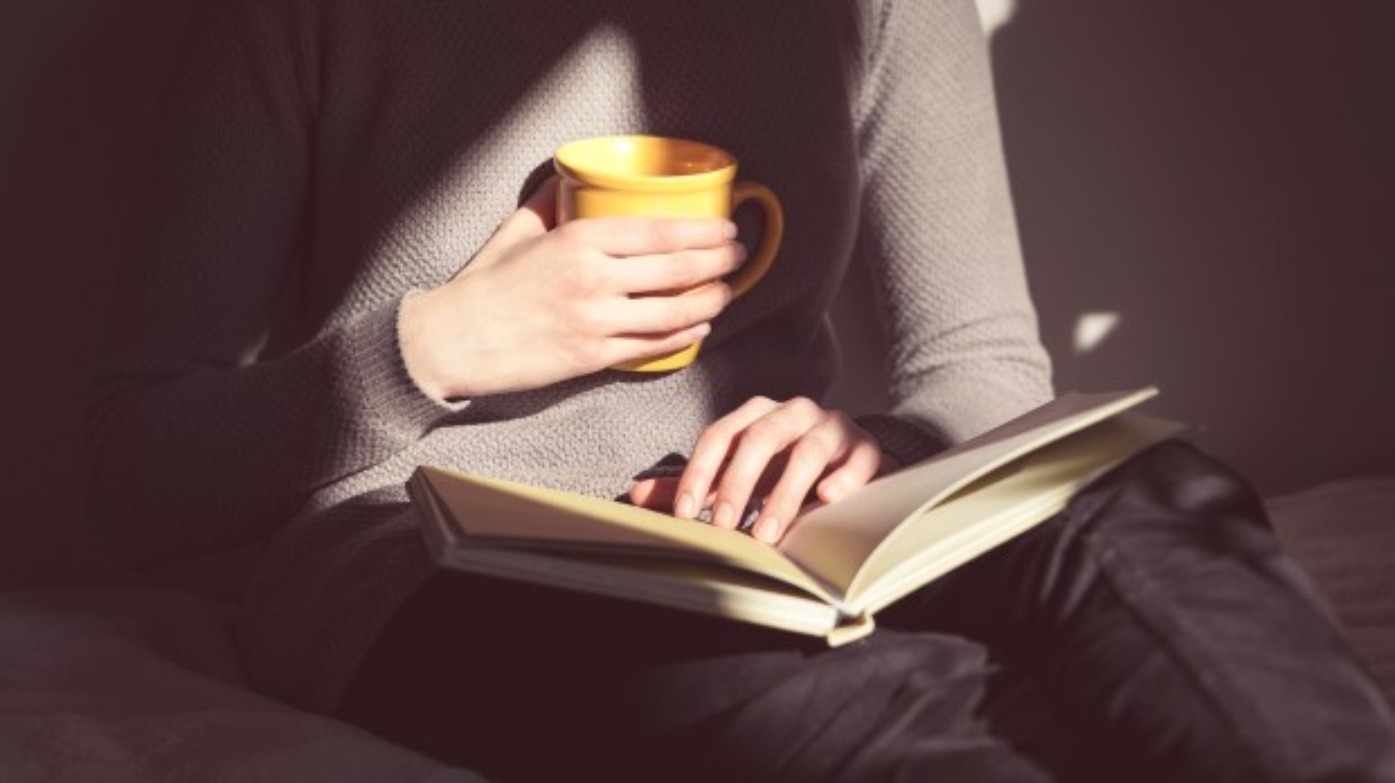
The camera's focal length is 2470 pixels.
> Length of the open book located at column 813, row 550? Measure in millimeters. Just the number.
321
> In this picture, how far from the camera is the open book located at column 813, row 550? Measure in millimeters. Just the number.
1096
> Work out how far the yellow ceramic mug located at column 664, row 196 is from the camera's viewpoint. Measure in millimeters. Just the number.
1194
